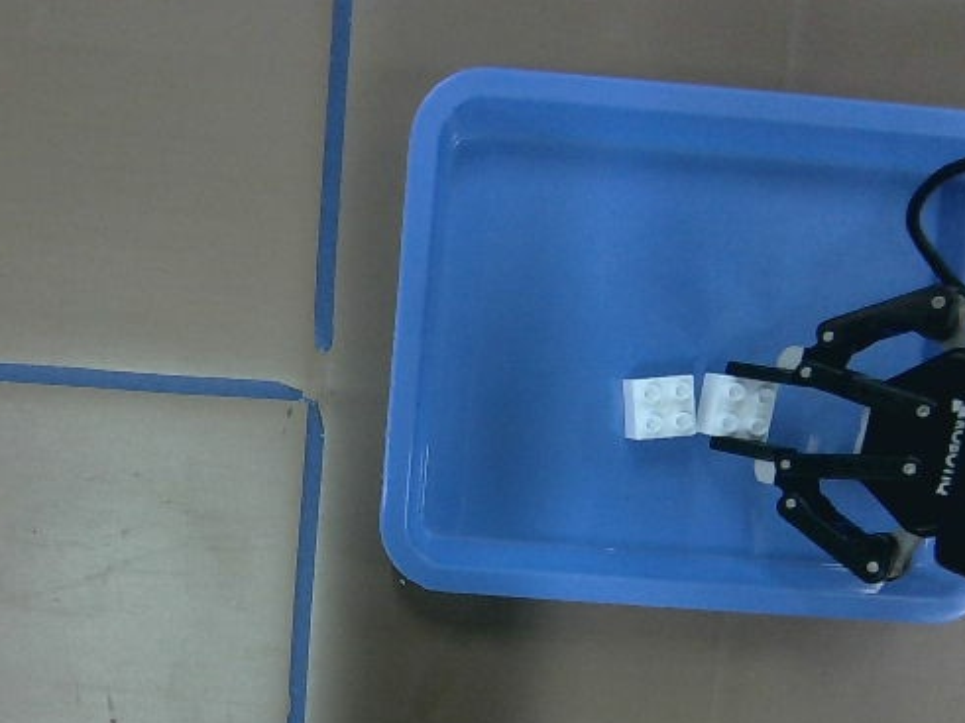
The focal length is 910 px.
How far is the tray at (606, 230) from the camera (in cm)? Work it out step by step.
Real span ~ 26.3 cm
Opposite edges: (674, 605), (711, 90)
Span in pixels = sqrt((711 - 674)**2 + (605 - 90)**2) = 516 px
Distance from the camera = focal length * real span / span in pixels = 910 * 26.3 / 516 = 46.4 cm
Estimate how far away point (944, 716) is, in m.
0.520
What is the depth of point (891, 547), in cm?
41.6
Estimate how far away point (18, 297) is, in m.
0.487
